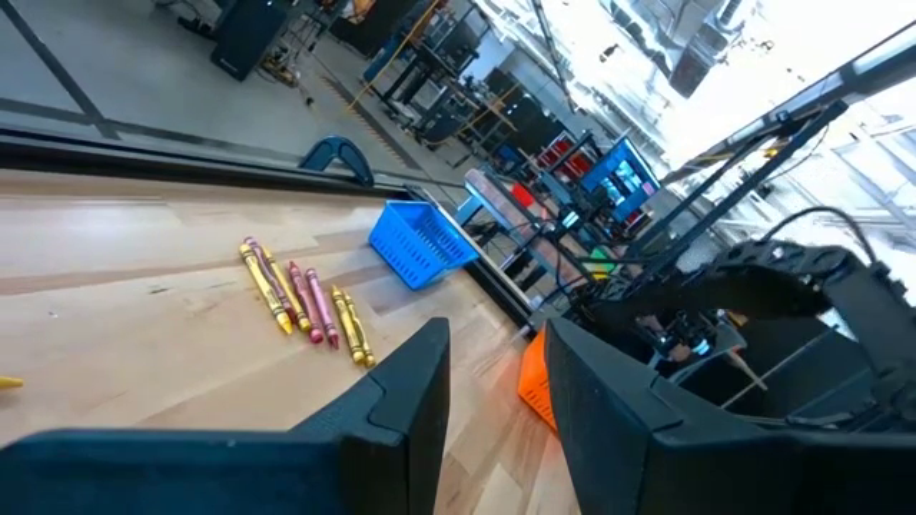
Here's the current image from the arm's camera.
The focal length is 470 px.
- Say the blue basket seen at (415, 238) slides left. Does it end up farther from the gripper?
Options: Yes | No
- Yes
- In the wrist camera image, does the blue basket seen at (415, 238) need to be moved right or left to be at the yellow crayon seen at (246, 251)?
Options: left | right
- left
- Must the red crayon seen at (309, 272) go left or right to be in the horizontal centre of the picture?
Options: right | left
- right
